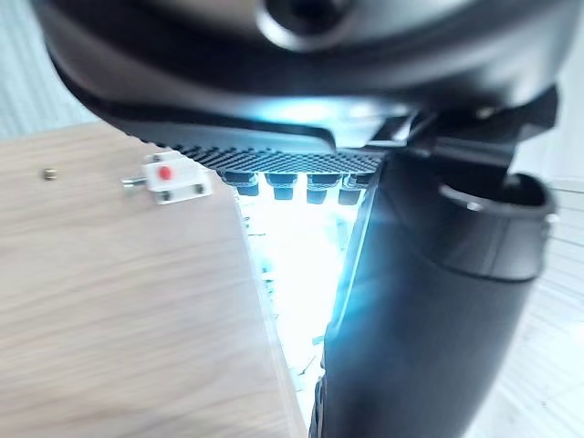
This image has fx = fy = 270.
which is nearer, the surface at x=245, y=403 or the surface at x=400, y=316
a) the surface at x=400, y=316
b) the surface at x=245, y=403
a) the surface at x=400, y=316
Measure how far the surface at x=246, y=31 and the surface at x=400, y=316 are from each other.
a) 1.2 inches
b) 2.1 inches
b) 2.1 inches
If I'm looking through this camera, how far away is the surface at x=513, y=247?
a) 2.8 inches
b) 7.3 inches
c) 4.5 inches
d) 1.7 inches
d) 1.7 inches
If you stretched a string from the surface at x=245, y=164 straight to the surface at x=513, y=247, how long would it be?
a) 2.6 inches
b) 4.1 inches
c) 1.7 inches
a) 2.6 inches
Give the depth of the surface at x=246, y=31 relative to the camera.
a) 0.8 inches
b) 0.4 inches
c) 1.4 inches
d) 0.3 inches
c) 1.4 inches
Tell me the distance between the camera and the surface at x=285, y=91.
a) 4.9 inches
b) 2.8 inches
c) 1.6 inches
d) 0.9 inches
c) 1.6 inches
How much more distant than the surface at x=459, y=99 is the surface at x=245, y=164?
a) 1.1 inches
b) 1.5 inches
b) 1.5 inches
